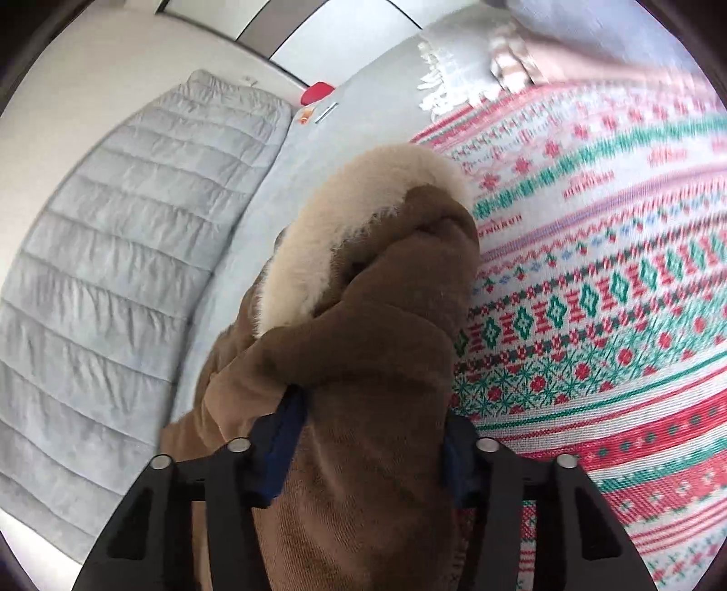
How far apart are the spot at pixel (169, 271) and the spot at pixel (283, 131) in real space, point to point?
725 mm
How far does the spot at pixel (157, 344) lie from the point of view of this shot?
479 mm
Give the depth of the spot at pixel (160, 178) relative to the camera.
576 mm
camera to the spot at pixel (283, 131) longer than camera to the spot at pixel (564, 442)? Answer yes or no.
Yes
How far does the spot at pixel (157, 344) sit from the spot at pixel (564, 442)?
663 mm
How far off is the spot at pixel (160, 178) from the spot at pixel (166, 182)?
32 mm
